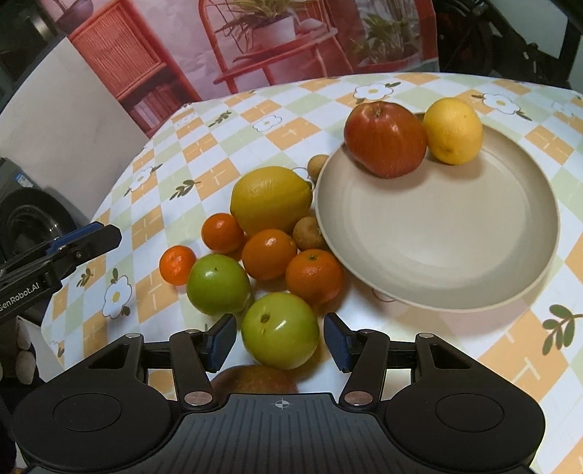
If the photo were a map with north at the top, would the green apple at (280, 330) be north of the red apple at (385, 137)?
no

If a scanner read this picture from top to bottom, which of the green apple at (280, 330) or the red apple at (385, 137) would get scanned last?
the green apple

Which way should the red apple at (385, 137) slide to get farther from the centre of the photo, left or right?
right

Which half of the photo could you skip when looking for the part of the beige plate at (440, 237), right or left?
left

